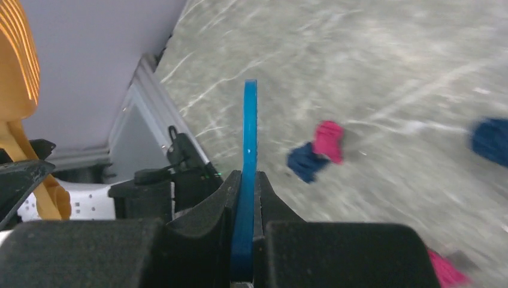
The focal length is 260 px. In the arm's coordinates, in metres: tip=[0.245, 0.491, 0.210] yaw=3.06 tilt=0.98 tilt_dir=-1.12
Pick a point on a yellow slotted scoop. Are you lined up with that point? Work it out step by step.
Yellow slotted scoop: at (18, 56)
Where the gripper would land, going straight down: (356, 149)
Error right in the picture ≈ -0.118 m
Error up in the picture ≈ 0.071 m
Picture right, in the arm's axes = (cos(yaw), sin(yaw)) = (cos(3.06), sin(3.06)) = (-0.997, 0.082)
Picture up, in the arm's axes = (-sin(yaw), cos(yaw)) = (-0.082, -0.997)
Move = error right * picture right + error up * picture up = -0.118 * (-0.997, 0.082) + 0.071 * (-0.082, -0.997) = (0.112, -0.080) m
New position = tip + move = (0.245, 0.491) + (0.112, -0.080) = (0.357, 0.411) m
Distance to move = sqrt(0.112^2 + (-0.080)^2) = 0.138 m
Lined up (within 0.02 m)? 0.138 >= 0.02, so no
